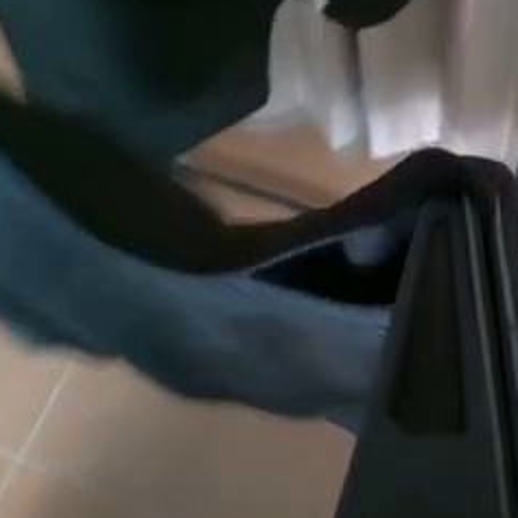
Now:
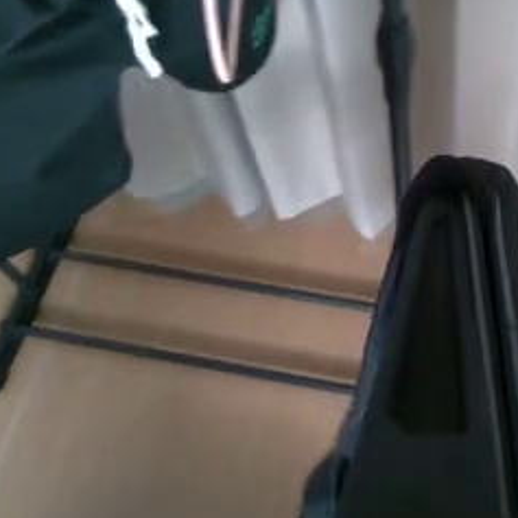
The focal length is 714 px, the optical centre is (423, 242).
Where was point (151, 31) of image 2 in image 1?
out of view
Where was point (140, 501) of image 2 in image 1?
[212, 408]
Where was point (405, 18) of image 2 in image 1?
out of view
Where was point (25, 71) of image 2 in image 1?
out of view
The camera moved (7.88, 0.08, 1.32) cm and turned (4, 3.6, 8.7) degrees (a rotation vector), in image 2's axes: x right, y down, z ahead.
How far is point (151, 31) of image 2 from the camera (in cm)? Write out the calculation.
Same point in image 1: out of view, so can't triangulate
Depth by eye ~ 59.5 cm
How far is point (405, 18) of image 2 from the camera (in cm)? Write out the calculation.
Same point in image 1: out of view, so can't triangulate
Depth by eye ~ 55.4 cm
